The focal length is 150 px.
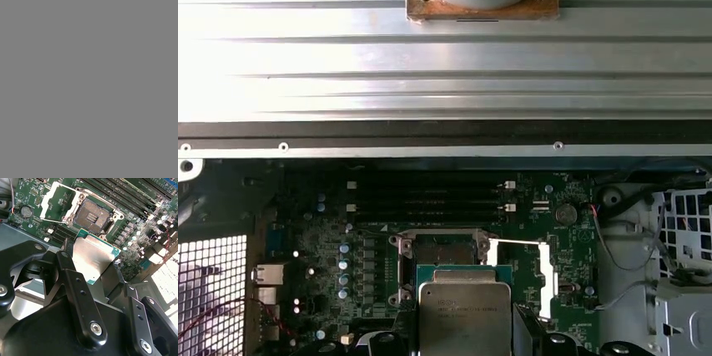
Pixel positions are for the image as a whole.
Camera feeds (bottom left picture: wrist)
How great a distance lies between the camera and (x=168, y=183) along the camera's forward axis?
25.1 cm

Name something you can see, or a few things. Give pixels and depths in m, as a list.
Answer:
- cpu cover (46, 204): 0.216 m

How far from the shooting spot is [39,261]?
0.318 feet

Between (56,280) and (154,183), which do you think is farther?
(154,183)

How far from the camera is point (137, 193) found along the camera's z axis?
25.5 centimetres

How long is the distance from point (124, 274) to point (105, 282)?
222 millimetres

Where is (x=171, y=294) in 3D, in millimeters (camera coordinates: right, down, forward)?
(138, 46, 255)

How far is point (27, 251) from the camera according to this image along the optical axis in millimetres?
91

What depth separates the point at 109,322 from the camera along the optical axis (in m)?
0.080

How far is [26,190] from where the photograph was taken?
0.814ft

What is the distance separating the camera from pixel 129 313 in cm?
8.8

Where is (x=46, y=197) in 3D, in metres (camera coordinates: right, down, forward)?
(-0.061, -0.101, 0.208)

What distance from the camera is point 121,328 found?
0.263 ft

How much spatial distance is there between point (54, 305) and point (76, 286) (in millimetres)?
16

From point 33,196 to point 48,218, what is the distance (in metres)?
0.046

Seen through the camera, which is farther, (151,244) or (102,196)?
(151,244)

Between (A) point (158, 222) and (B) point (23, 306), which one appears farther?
(B) point (23, 306)
